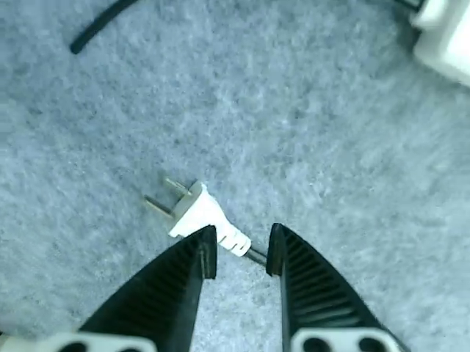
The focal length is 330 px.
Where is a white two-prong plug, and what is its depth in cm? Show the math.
Location: (198, 210)
Endpoints: (181, 235), (219, 204)
Apparent span = √((219 − 181)² + (235 − 204)²) = 49 px
Physical span ≈ 2.3 cm
Distance from the camera = focal length × physical span / apparent span = 330 × 2.3 / 49 = 15.5 cm
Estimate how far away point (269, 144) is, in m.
0.137
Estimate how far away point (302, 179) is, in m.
0.143
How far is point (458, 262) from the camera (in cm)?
16.0
